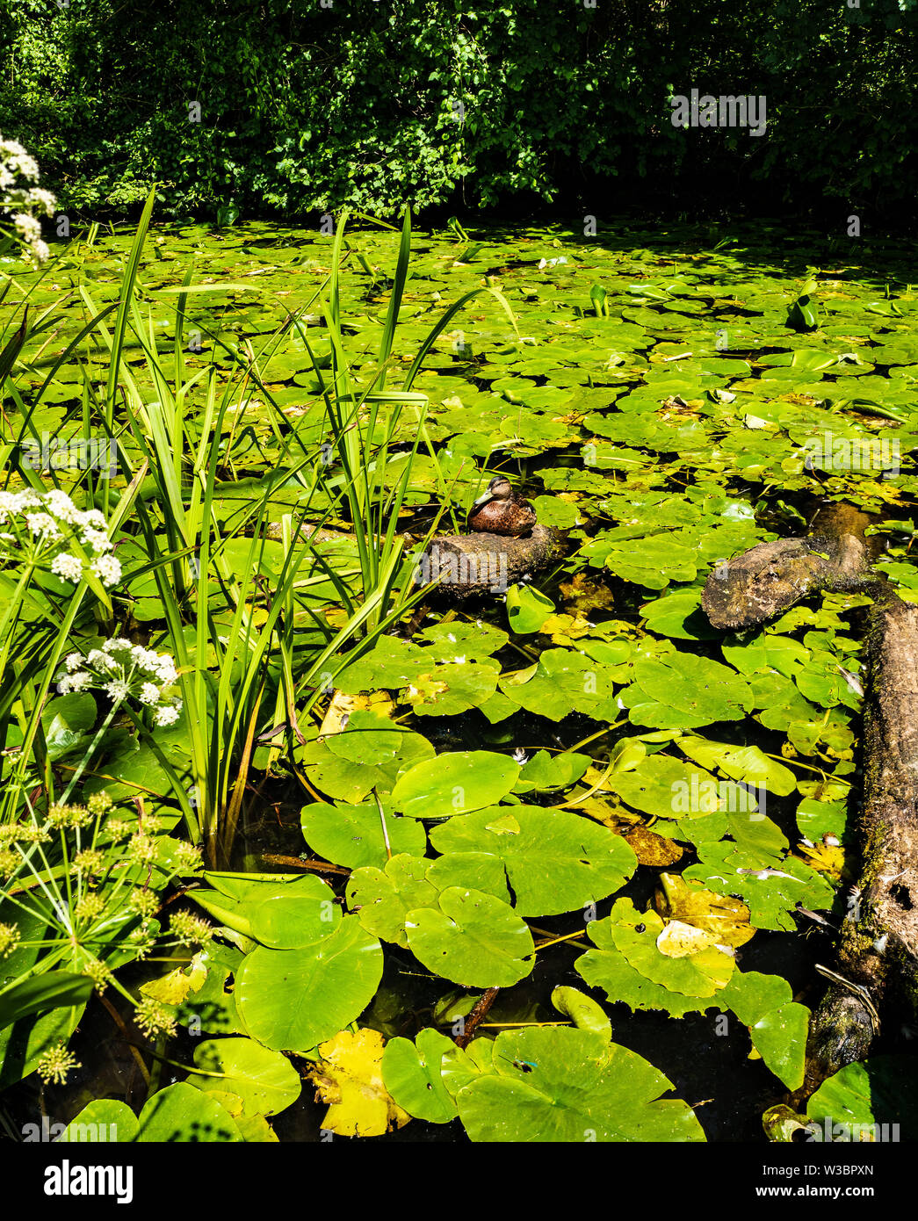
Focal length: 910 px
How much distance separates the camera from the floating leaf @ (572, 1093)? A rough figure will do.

approx. 125 centimeters

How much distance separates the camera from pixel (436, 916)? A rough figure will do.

approx. 147 centimeters

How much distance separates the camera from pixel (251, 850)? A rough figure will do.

approx. 164 centimeters

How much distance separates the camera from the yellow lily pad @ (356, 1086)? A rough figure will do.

approx. 129 centimeters

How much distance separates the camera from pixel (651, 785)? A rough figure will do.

approx. 174 centimeters

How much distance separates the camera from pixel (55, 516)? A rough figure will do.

approx. 125 centimeters

